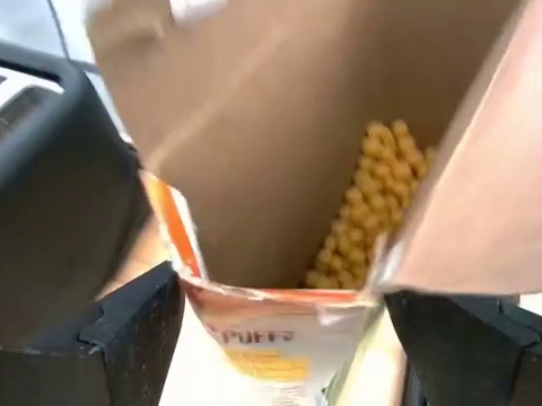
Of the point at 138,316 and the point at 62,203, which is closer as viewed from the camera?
the point at 138,316

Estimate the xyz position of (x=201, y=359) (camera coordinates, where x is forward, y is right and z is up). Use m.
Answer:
(0.312, -0.060, -0.135)

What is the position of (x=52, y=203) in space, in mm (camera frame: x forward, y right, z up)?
(254, -157, 0)

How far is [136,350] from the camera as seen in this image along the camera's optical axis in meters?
0.068

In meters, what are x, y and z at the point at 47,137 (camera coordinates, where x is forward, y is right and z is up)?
(0.244, -0.154, 0.046)

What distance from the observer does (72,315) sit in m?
0.303

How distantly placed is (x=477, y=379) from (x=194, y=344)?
284mm

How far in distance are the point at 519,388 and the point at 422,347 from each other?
0.091 feet

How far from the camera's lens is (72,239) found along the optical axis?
28.2 cm

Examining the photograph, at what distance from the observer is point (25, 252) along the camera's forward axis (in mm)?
242

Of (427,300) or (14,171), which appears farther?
(14,171)

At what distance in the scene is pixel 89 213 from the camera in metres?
0.292

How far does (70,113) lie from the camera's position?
259mm

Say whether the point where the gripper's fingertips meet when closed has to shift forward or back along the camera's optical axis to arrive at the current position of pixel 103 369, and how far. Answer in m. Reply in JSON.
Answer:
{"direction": "back", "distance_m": 0.053}

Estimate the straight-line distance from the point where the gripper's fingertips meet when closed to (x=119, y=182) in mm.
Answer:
253

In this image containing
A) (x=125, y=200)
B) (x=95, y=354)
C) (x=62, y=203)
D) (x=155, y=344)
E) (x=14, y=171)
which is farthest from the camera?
(x=125, y=200)

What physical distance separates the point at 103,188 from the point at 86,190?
0.062ft

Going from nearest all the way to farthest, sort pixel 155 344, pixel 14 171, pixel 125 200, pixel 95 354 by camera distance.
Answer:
1. pixel 95 354
2. pixel 155 344
3. pixel 14 171
4. pixel 125 200

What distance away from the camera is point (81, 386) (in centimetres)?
5.0

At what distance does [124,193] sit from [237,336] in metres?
0.269

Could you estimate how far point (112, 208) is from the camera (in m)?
0.317

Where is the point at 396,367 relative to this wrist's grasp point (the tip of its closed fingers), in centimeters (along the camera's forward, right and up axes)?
(20.3, 10.1, -11.9)

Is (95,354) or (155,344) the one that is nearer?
(95,354)

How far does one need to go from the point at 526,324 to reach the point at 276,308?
0.047 meters

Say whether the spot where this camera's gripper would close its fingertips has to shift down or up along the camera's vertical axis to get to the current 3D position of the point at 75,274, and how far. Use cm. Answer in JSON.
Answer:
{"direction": "down", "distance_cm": 4.0}

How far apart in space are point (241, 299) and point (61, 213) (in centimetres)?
23.8

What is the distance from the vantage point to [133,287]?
0.081 metres
